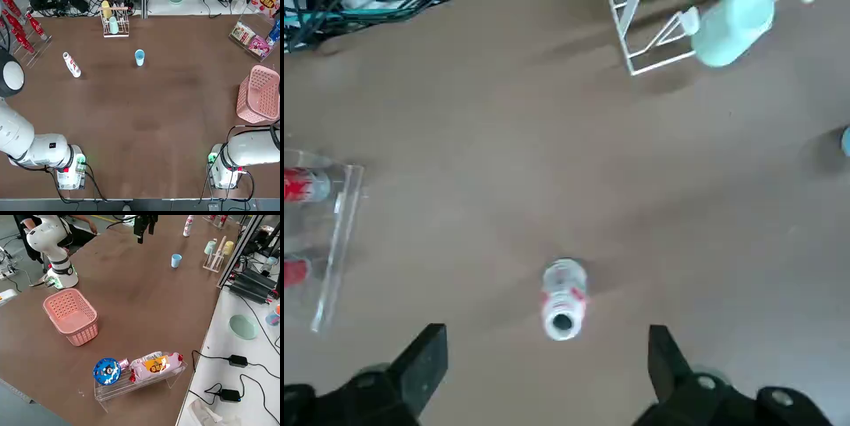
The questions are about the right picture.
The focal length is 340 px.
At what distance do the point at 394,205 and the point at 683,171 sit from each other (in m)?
0.485

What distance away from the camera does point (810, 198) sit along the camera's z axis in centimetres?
57.3

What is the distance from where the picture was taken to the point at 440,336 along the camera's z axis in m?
0.133

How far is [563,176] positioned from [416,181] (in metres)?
0.245

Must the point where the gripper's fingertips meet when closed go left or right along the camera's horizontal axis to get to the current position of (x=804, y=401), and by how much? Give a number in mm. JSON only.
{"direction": "right", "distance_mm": 69}

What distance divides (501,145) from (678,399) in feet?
1.705

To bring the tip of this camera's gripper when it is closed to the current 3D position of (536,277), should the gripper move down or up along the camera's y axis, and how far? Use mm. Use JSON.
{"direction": "down", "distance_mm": 51}

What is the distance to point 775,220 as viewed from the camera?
57.8 cm

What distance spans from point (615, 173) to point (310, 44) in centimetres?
52.7

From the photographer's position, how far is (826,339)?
1.982ft

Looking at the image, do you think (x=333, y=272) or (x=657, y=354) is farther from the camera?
(x=333, y=272)

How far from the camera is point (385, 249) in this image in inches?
22.96

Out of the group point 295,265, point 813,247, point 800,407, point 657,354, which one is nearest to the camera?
point 800,407

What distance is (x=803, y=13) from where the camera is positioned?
53.9 centimetres

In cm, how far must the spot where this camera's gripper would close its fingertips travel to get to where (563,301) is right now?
27.4

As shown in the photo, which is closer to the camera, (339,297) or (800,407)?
(800,407)

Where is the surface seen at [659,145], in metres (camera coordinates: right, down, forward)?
(0.149, -0.119, 0.563)

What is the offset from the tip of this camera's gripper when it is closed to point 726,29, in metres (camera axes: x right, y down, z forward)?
(0.193, -0.270, 0.242)

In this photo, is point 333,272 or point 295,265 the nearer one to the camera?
point 295,265

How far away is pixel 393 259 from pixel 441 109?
0.266 metres

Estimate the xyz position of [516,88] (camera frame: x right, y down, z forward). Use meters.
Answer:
(-0.085, -0.208, 0.551)

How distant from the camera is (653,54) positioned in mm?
543

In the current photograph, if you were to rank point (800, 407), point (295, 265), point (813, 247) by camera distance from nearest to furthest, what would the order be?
1. point (800, 407)
2. point (295, 265)
3. point (813, 247)

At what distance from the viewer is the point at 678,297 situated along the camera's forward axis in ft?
1.949

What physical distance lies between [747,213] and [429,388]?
57.8 centimetres

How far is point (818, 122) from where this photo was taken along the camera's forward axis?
1.832 ft

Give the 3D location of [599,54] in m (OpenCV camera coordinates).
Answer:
(0.049, -0.260, 0.545)
